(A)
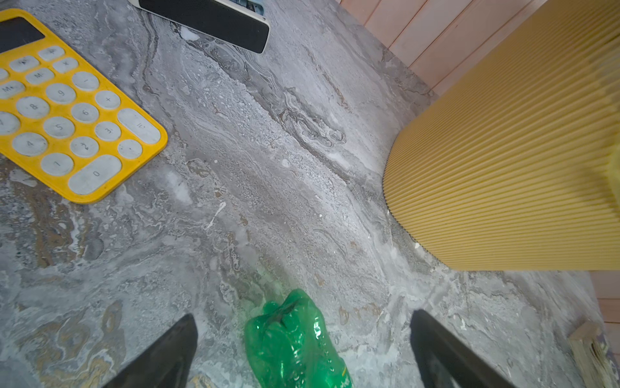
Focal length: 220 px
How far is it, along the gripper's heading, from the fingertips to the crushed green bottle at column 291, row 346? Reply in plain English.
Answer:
The crushed green bottle at column 291, row 346 lies ahead of the gripper tips, along the gripper axis, by 29 millimeters.
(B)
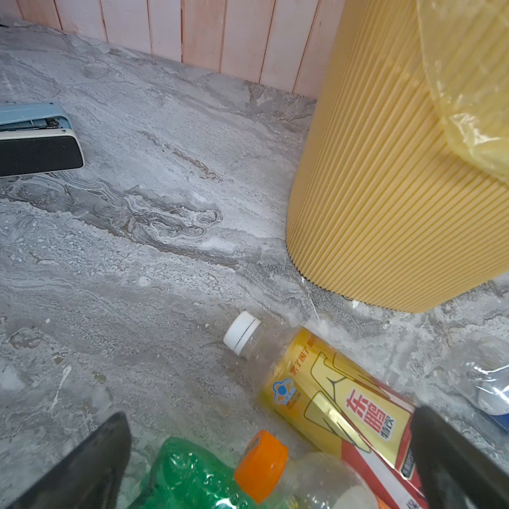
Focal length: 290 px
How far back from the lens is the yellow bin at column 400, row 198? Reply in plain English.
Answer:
The photo places the yellow bin at column 400, row 198 at a depth of 188 millimeters.
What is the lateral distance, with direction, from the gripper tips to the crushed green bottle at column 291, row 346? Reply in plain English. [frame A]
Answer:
To line the gripper up with the crushed green bottle at column 291, row 346, it needs to move 7 millimeters to the left.
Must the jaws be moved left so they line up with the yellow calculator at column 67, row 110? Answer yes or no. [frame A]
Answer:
yes
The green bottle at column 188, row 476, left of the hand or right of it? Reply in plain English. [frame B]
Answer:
In the photo, the green bottle at column 188, row 476 is found to the left of the gripper.
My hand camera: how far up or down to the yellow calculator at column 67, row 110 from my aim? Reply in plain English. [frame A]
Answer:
The up/down offset of the yellow calculator at column 67, row 110 from the tool axis, in the gripper's own frame, is 71 millimeters up.
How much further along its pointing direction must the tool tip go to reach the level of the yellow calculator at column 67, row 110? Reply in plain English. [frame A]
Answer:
Along the gripper's pointing direction, the yellow calculator at column 67, row 110 lies ahead of the fingertips by 119 millimeters.
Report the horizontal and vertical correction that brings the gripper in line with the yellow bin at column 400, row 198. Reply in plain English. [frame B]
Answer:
The end effector points straight at the yellow bin at column 400, row 198 after shifting 88 millimeters to the right and 39 millimeters up.
